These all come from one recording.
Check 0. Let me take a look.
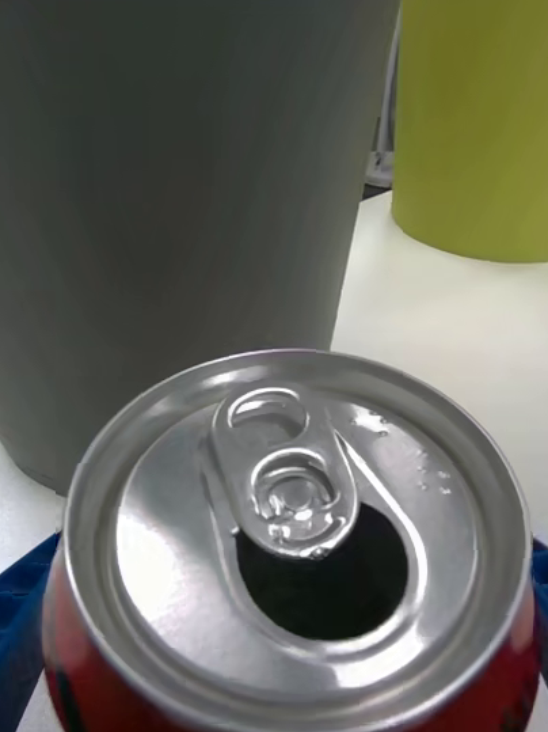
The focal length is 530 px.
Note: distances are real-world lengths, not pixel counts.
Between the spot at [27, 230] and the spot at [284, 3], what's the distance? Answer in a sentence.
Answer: The estimated distance from the spot at [284, 3] to the spot at [27, 230] is 7.9 cm.
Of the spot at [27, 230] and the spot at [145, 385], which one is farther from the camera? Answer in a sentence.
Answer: From the camera's viewpoint, the farther of the spot at [145, 385] and the spot at [27, 230] is the spot at [145, 385].
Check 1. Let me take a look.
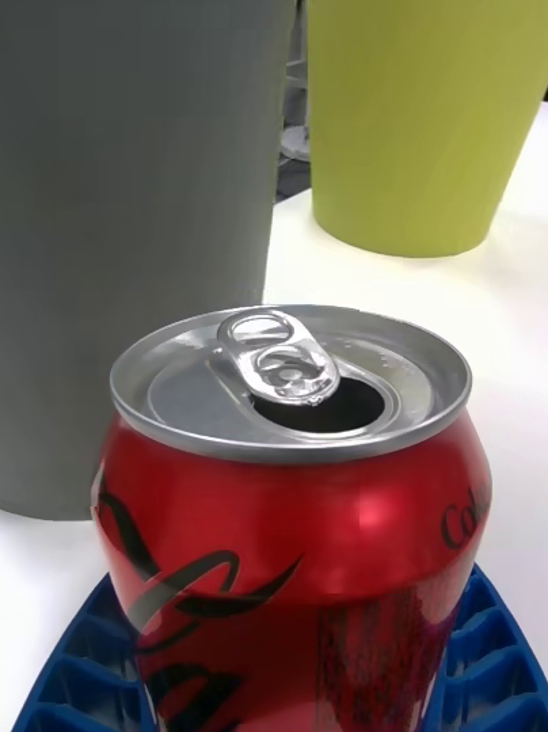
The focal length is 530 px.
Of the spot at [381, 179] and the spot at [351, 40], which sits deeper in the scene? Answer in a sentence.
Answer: Between the spot at [351, 40] and the spot at [381, 179], the one that lies farther from the camera is the spot at [381, 179].
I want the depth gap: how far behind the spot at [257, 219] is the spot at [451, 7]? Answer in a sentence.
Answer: The spot at [451, 7] sits deeper in the scene than the spot at [257, 219], by 11.2 cm.
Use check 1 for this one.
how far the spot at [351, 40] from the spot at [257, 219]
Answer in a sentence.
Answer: The segment joining the spot at [351, 40] and the spot at [257, 219] has a length of 21.3 cm.
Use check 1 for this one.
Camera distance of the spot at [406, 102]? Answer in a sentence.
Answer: From the lens, the spot at [406, 102] is about 34.2 cm away.
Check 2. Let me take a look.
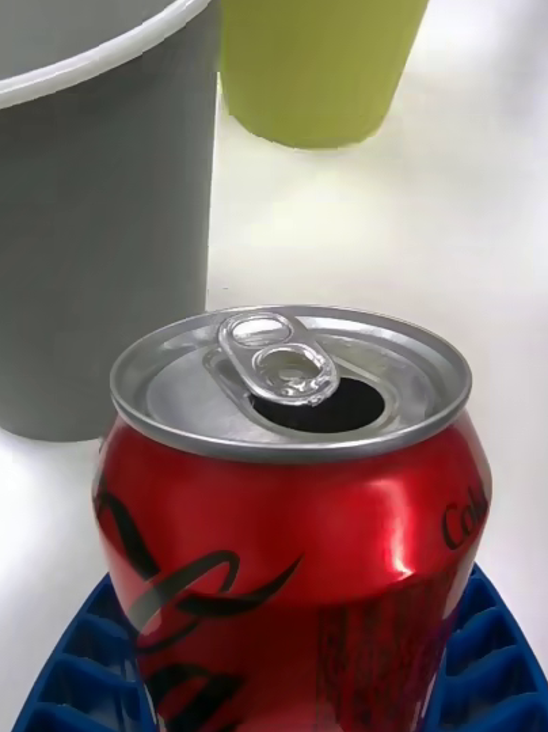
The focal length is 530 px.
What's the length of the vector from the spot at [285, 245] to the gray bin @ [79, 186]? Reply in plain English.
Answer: Straight-line distance, the spot at [285, 245] to the gray bin @ [79, 186]: 26.2 cm.
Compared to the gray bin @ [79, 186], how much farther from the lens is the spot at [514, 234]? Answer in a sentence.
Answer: The depth gap between the gray bin @ [79, 186] and the farther spot at [514, 234] is 27.0 cm.
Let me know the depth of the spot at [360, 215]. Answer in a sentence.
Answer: The range from the camera to the spot at [360, 215] is 43.2 cm.
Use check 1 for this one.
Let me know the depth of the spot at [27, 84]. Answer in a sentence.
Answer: The estimated depth of the spot at [27, 84] from the camera is 11.7 cm.
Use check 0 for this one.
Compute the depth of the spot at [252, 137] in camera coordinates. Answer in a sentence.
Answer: The distance between the lens and the spot at [252, 137] is 12.9 cm.
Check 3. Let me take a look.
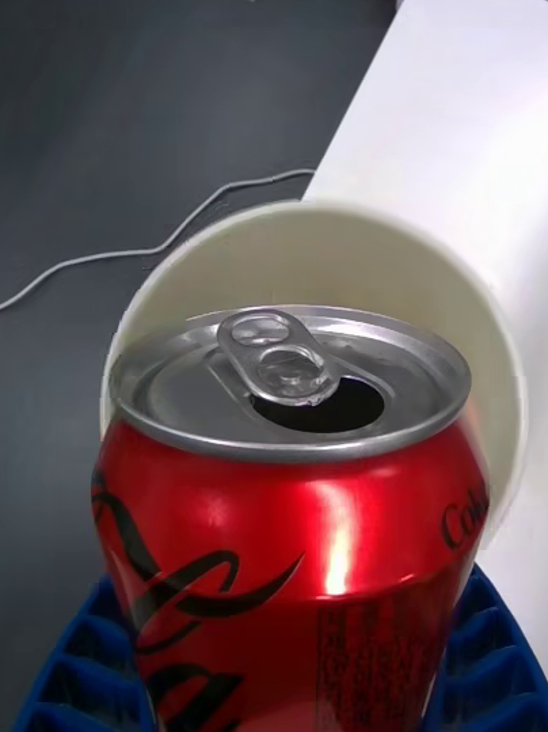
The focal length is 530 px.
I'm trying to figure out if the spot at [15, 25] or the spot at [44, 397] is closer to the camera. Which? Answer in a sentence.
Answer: When the spot at [15, 25] and the spot at [44, 397] are compared by distance to the camera, the closer is the spot at [44, 397].
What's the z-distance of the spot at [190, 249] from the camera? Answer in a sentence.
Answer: The distance from the camera to the spot at [190, 249] is 27.7 cm.
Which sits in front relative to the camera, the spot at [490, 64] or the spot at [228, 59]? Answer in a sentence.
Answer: Comparing how far the spot at [490, 64] and the spot at [228, 59] are from the camera, the nearer is the spot at [490, 64].
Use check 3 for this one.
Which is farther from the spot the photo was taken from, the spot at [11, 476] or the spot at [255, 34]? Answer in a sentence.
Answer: As for the spot at [11, 476] and the spot at [255, 34], the farther away is the spot at [255, 34].
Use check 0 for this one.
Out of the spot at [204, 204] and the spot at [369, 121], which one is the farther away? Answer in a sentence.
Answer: Checking the spot at [204, 204] against the spot at [369, 121], the farther from the camera turns out to be the spot at [369, 121].
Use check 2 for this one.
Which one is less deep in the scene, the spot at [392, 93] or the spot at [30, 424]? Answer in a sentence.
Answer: Weighing the spot at [392, 93] against the spot at [30, 424] for camera distance, the nearer is the spot at [30, 424].
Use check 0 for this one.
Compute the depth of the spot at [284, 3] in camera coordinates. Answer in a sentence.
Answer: The spot at [284, 3] has a depth from the camera of 11.4 cm.
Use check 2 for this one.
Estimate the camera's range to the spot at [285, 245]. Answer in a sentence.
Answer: Relative to the camera, the spot at [285, 245] sits at a depth of 41.1 cm.
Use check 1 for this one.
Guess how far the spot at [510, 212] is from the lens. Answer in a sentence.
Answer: The distance from the camera to the spot at [510, 212] comes out to 49.8 cm.
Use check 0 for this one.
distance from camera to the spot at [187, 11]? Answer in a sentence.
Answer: The spot at [187, 11] lies at roughly 10.7 cm from the camera.
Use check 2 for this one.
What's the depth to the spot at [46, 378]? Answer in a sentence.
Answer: The range from the camera to the spot at [46, 378] is 24.5 cm.
